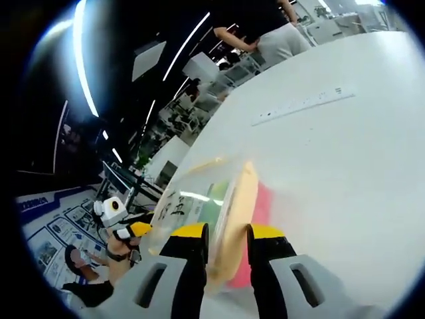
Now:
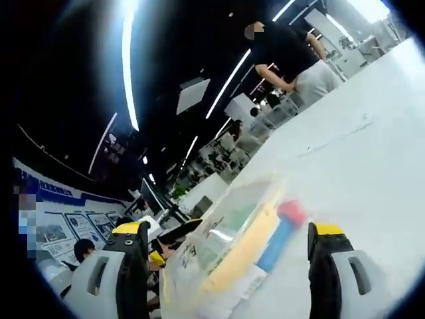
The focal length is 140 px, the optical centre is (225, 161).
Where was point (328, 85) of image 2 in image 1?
[293, 48]
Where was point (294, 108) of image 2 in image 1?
[255, 66]
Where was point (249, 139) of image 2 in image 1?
[207, 98]
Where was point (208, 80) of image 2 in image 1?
[164, 42]
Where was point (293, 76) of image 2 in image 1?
[256, 36]
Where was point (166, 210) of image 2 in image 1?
[131, 188]
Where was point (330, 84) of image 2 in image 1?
[296, 47]
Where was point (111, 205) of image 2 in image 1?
[82, 193]
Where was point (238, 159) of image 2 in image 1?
[197, 118]
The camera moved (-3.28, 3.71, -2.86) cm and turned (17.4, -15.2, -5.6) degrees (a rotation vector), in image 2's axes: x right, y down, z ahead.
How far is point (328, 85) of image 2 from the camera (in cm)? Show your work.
Match in image 1: (293, 48)
Lens distortion: too large to triangulate
Depth: about 80.5 cm
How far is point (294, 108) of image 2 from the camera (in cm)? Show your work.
Match in image 1: (255, 66)
Lens distortion: too large to triangulate
Depth: about 217.1 cm
